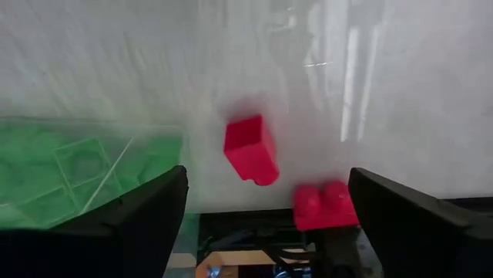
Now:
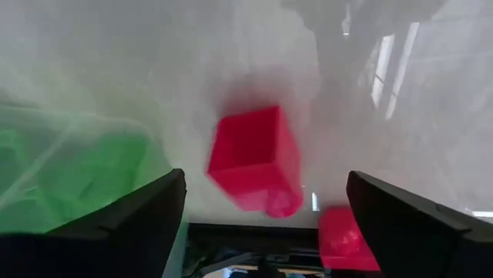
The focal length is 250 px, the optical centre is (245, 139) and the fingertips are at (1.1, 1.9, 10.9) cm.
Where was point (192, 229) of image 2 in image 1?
[202, 217]
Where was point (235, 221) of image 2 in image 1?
[233, 208]
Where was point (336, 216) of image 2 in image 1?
[303, 190]
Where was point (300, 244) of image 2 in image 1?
[281, 220]
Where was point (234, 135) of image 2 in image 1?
[236, 134]
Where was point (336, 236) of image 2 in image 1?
[303, 203]
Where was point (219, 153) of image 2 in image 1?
[228, 143]
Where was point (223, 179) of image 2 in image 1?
[231, 157]
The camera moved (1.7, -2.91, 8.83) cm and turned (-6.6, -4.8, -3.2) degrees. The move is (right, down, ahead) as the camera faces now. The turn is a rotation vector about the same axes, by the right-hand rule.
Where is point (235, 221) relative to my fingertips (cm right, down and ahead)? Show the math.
Same point in image 1: (233, 208)
Lens distortion: small
Without the rotation = (233, 208) rotated by (6.6, 4.8, 3.2) degrees = (251, 178)
Parallax in y = 178 - 221 = -43 px
Pixels from centre = 178 - 139 = 39 px
Depth = (focal length * move down - pixels from centre * move ahead) / parallax = (250 * (-2.91) - 39 * 8.83) / (-43) = (-727.5 - 344.37) / (-43) = -1071.87 / (-43) = 24.9 cm
Right of the camera = (x - centre x) * depth / focal length = (235 - 245) * 24.9 / 250 = -1.0 cm
Down from the camera = (y - centre y) * depth / focal length = (221 - 139) * 24.9 / 250 = 8.2 cm
From the fingertips = (right, down, depth) - fingertips = (-1.0, 8.2, 24.9) - (1.1, 1.9, 10.9) = (-2.1, 6.3, 14.0) cm
Between the fingers? no
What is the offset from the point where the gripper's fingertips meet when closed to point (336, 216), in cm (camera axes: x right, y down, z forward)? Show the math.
Same point in image 1: (303, 190)
Lens distortion: small
Without the rotation = (303, 190) rotated by (6.6, 4.8, 3.2) degrees = (322, 165)
Parallax in y = 165 - 216 = -51 px
Pixels from centre = 165 - 139 = 26 px
Depth = (focal length * move down - pixels from centre * move ahead) / parallax = (250 * (-2.91) - 26 * 8.83) / (-51) = (-727.5 - 229.58) / (-51) = -957.08 / (-51) = 18.8 cm
Right of the camera = (x - centre x) * depth / focal length = (336 - 245) * 18.8 / 250 = 6.8 cm
Down from the camera = (y - centre y) * depth / focal length = (216 - 139) * 18.8 / 250 = 5.8 cm
From the fingertips = (right, down, depth) - fingertips = (6.8, 5.8, 18.8) - (1.1, 1.9, 10.9) = (5.7, 3.9, 7.9) cm
Between the fingers? no
